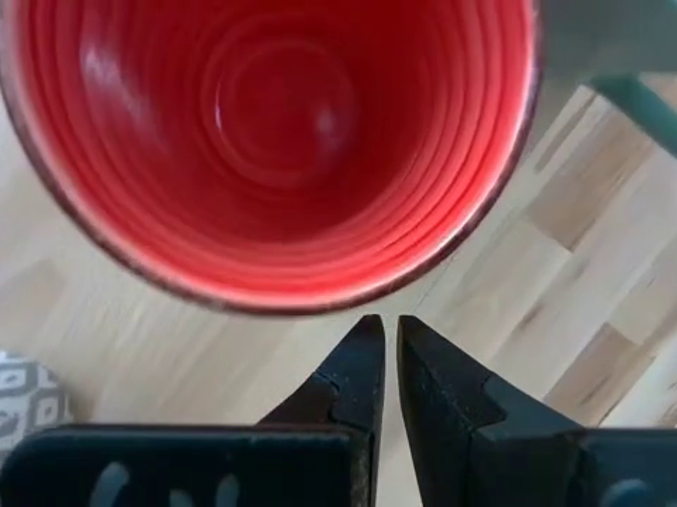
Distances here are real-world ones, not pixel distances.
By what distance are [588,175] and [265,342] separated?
18.7 cm

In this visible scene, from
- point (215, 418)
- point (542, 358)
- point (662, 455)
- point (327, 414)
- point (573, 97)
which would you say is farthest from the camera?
point (542, 358)

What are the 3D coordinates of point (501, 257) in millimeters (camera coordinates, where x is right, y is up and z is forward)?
(88, -2, 243)

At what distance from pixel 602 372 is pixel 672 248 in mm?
81

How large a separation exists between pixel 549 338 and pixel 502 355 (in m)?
0.03

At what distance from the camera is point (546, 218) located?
0.24 metres

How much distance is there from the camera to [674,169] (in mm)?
240

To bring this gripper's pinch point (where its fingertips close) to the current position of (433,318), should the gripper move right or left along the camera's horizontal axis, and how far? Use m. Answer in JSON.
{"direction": "right", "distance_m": 0.038}

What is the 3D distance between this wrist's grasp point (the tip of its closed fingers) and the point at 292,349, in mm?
97

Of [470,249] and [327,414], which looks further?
[470,249]

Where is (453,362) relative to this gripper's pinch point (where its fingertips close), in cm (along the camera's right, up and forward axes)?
(0.6, 0.1, -3.1)

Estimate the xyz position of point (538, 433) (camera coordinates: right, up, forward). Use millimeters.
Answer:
(25, -23, 56)

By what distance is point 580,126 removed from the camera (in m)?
0.23

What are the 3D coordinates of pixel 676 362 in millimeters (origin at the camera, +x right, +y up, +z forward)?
(204, -66, 266)

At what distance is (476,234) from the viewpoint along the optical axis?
0.24m

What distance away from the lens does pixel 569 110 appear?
229mm

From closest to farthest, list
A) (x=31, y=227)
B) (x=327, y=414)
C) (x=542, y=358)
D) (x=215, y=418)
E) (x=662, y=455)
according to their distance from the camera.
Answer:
(x=662, y=455) → (x=327, y=414) → (x=31, y=227) → (x=215, y=418) → (x=542, y=358)

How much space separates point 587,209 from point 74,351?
25.7 cm

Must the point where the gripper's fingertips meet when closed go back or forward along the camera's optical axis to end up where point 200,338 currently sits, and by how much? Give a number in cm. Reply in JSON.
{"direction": "forward", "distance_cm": 8.4}

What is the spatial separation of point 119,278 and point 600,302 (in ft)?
0.81

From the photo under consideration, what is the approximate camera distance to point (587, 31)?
112 mm

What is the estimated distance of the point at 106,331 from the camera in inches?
7.43

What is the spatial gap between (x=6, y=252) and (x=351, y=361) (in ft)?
0.54

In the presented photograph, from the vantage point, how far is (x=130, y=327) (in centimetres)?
18.9

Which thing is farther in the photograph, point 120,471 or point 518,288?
point 518,288

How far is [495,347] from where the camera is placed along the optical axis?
255 millimetres

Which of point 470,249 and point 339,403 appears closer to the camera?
point 339,403
